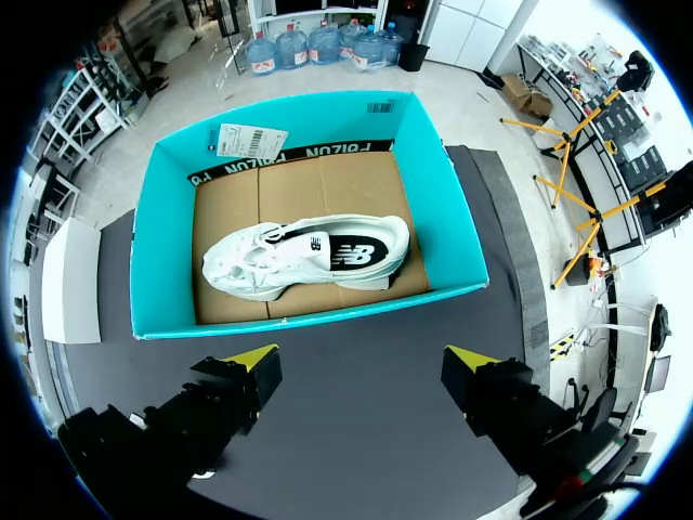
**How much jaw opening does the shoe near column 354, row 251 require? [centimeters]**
7.6 centimeters

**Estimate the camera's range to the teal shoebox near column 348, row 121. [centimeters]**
29.9 centimeters

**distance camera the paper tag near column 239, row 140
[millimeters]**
275 millimeters

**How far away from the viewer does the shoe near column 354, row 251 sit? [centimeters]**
30.3 centimeters

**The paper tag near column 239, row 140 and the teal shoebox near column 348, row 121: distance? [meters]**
0.171 meters

